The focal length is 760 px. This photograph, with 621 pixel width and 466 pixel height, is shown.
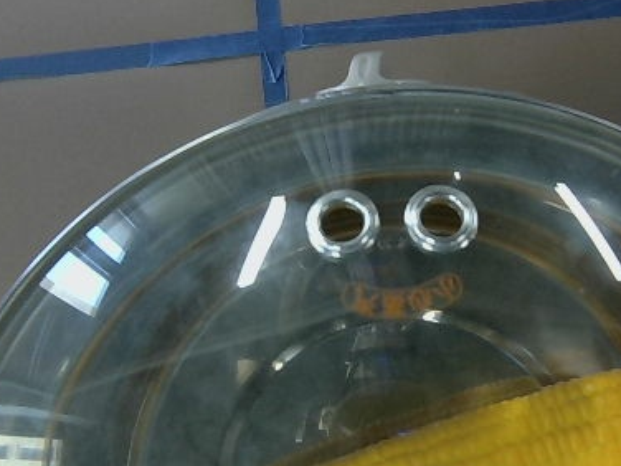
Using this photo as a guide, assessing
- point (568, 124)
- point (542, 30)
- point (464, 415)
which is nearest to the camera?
point (568, 124)

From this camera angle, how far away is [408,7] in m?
0.32

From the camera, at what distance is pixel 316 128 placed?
0.633ft

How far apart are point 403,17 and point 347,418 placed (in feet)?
0.54

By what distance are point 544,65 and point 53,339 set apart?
0.728 ft

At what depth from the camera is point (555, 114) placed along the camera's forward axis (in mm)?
183

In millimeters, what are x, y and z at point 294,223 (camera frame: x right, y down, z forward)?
(-4, -3, 220)

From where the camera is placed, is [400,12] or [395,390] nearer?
[395,390]

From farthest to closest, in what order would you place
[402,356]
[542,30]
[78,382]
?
[542,30] → [402,356] → [78,382]

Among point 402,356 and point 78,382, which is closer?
point 78,382

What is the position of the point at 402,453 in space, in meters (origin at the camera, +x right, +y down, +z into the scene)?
(0.028, 0.067, 0.226)

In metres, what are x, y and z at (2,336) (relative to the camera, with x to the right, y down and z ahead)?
(-0.073, 0.025, 0.187)

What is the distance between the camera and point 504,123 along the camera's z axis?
0.19 m

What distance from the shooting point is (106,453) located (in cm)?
22.2

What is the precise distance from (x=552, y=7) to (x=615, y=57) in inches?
1.31

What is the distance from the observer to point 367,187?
20.9 centimetres

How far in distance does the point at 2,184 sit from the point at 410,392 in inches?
7.42

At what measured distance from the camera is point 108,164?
326 mm

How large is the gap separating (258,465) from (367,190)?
0.382ft

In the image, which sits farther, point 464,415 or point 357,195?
point 464,415

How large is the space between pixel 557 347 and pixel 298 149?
4.89 inches

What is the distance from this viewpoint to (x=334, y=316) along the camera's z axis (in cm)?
26.6

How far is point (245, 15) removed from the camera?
0.33 metres
